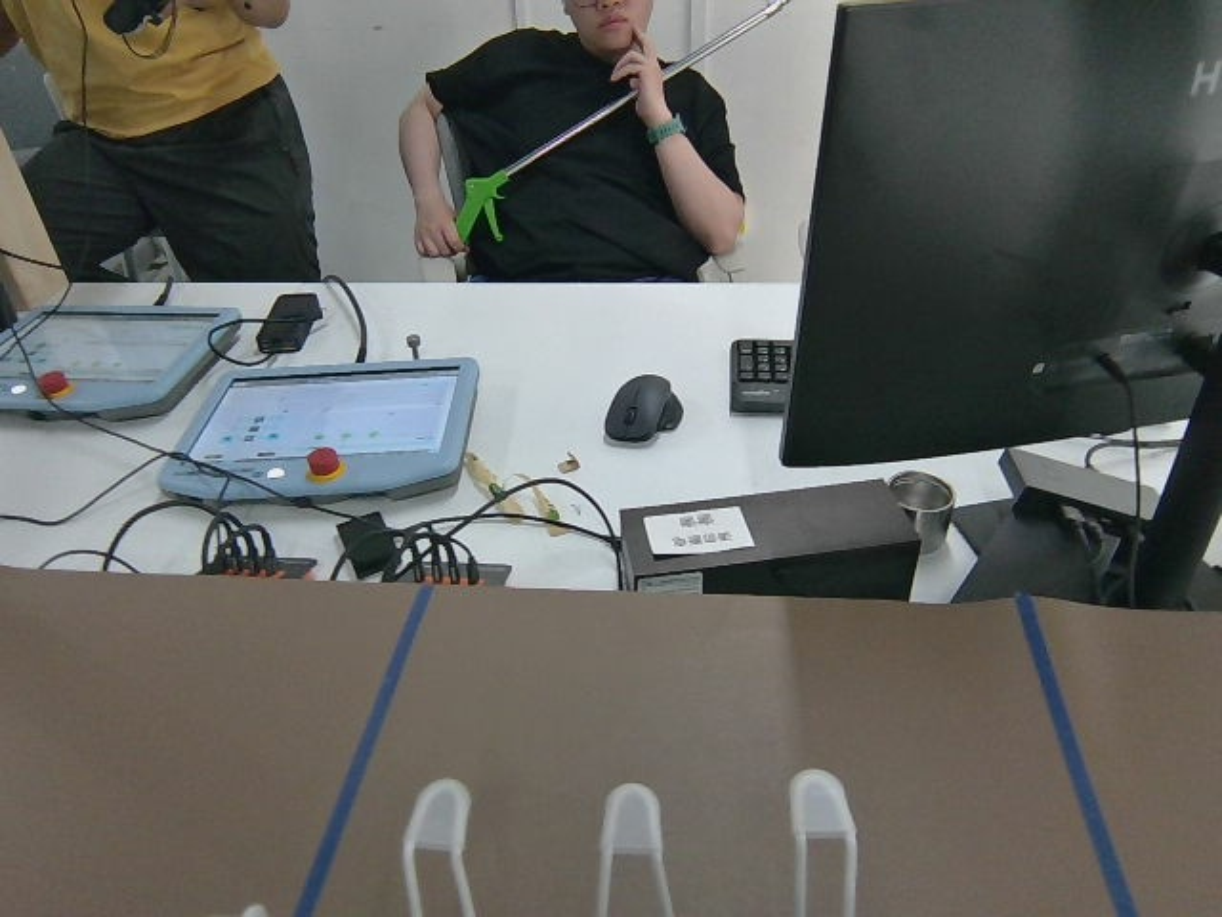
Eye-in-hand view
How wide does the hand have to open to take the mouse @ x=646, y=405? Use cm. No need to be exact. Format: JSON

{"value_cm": 8}

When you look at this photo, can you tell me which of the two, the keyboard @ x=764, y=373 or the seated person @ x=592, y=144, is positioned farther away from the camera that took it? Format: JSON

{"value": "seated person"}

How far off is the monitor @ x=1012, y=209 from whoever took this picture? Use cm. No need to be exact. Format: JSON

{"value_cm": 53}

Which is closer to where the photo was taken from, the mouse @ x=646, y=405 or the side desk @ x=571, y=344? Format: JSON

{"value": "mouse"}

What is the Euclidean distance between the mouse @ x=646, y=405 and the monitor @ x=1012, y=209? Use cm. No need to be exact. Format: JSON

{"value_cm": 44}

